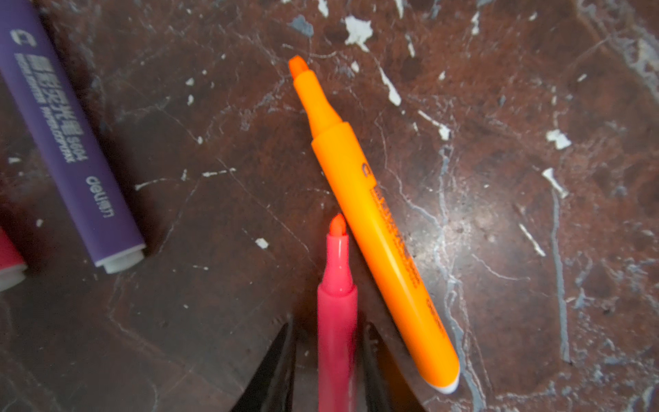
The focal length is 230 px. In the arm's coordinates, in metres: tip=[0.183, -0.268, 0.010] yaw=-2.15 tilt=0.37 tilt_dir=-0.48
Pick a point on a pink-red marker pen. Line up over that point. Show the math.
Pink-red marker pen: pixel (337, 289)
Going straight down, the gripper lands at: (328, 335)
Error right in the image ≈ 0.004 m
Error up in the image ≈ 0.025 m
Image right, in the arm's axes = (cos(yaw), sin(yaw)) = (cos(-2.15), sin(-2.15)) = (-0.547, -0.837)
Image up, in the arm's axes = (-sin(yaw), cos(yaw)) = (0.837, -0.547)
Move = error right × image right + error up × image up = 0.004 × (-0.547, -0.837) + 0.025 × (0.837, -0.547) = (0.019, -0.017) m
Target = tip + move = (0.183, -0.268) + (0.019, -0.017) = (0.202, -0.285) m
Distance to move = √(0.019² + (-0.017)²) = 0.025 m
Already lined up (within 0.02 m)? 0.025 ≥ 0.02, so no
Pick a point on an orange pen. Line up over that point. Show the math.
Orange pen: pixel (346, 169)
Going straight down, the gripper lands at: (328, 335)
Error right in the image ≈ 0.007 m
Error up in the image ≈ 0.063 m
Image right, in the arm's axes = (cos(yaw), sin(yaw)) = (cos(-2.15), sin(-2.15)) = (-0.547, -0.837)
Image up, in the arm's axes = (-sin(yaw), cos(yaw)) = (0.837, -0.547)
Move = error right × image right + error up × image up = 0.007 × (-0.547, -0.837) + 0.063 × (0.837, -0.547) = (0.049, -0.040) m
Target = tip + move = (0.183, -0.268) + (0.049, -0.040) = (0.232, -0.308) m
Distance to move = √(0.049² + (-0.040)²) = 0.063 m
Already lined up (within 0.02 m)? 0.063 ≥ 0.02, so no
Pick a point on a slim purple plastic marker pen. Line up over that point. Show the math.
Slim purple plastic marker pen: pixel (99, 235)
Going straight down, the gripper lands at: (328, 335)
Error right in the image ≈ -0.083 m
Error up in the image ≈ 0.041 m
Image right, in the arm's axes = (cos(yaw), sin(yaw)) = (cos(-2.15), sin(-2.15)) = (-0.547, -0.837)
Image up, in the arm's axes = (-sin(yaw), cos(yaw)) = (0.837, -0.547)
Move = error right × image right + error up × image up = -0.083 × (-0.547, -0.837) + 0.041 × (0.837, -0.547) = (0.080, 0.047) m
Target = tip + move = (0.183, -0.268) + (0.080, 0.047) = (0.263, -0.221) m
Distance to move = √(0.080² + 0.047²) = 0.093 m
Already lined up (within 0.02 m)? 0.093 ≥ 0.02, so no
